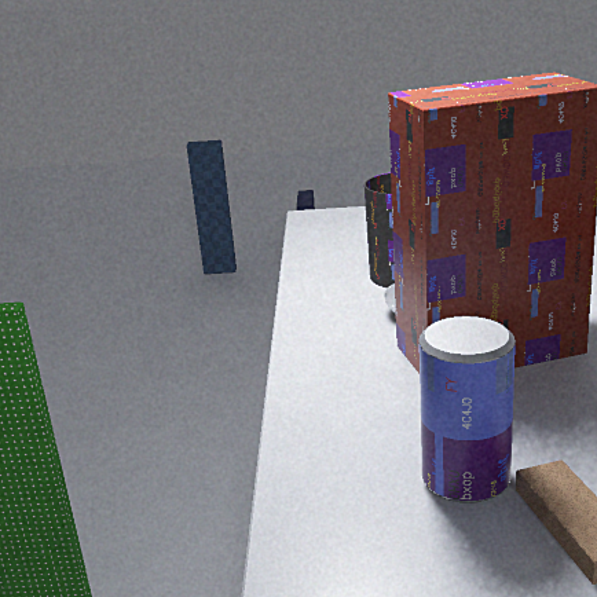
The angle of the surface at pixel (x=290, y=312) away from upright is 90 deg.
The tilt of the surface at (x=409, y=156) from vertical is 0 deg.
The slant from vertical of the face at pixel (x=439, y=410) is 0 deg.
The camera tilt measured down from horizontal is 24 deg.
